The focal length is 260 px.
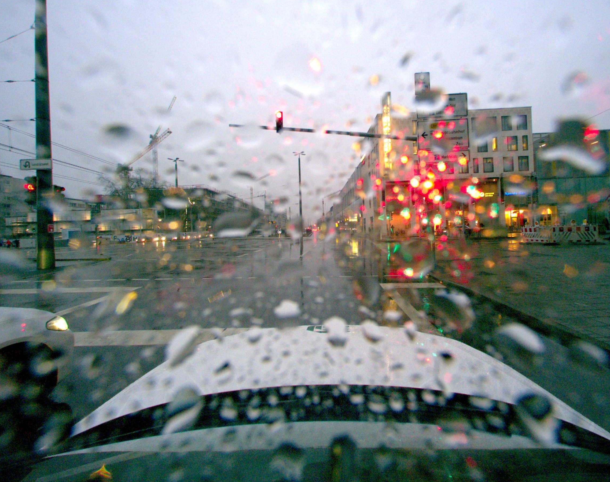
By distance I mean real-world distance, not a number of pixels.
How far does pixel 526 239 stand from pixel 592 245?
3.02 meters

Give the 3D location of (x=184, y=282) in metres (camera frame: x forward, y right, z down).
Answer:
(7.63, -3.31, 1.13)

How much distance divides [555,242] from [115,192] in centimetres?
9341

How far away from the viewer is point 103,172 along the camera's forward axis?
11788 mm

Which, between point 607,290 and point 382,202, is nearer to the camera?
point 607,290

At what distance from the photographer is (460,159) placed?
9.78m

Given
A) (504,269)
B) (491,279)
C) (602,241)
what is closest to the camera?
(491,279)

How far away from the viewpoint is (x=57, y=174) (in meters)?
10.9

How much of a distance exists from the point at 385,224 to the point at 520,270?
123ft

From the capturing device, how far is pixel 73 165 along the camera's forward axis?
442 inches

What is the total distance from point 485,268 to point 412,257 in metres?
4.02

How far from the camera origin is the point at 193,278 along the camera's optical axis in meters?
8.42

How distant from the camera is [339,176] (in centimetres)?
5503

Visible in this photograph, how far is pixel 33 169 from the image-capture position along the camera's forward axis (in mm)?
10759

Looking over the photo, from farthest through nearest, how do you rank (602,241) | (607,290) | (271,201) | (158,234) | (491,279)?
(158,234), (271,201), (602,241), (491,279), (607,290)

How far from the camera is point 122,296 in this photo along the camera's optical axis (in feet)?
21.4

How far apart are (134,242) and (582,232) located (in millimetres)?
79238

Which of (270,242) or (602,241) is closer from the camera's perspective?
(602,241)

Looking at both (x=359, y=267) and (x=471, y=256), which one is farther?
(x=359, y=267)

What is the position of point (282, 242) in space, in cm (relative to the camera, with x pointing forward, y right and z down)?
(4018, -317, 19)

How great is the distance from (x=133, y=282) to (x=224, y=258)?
5.59 metres

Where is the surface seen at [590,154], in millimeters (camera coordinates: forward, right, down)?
(42297, 51659, -15386)

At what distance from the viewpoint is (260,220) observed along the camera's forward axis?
39.5 m
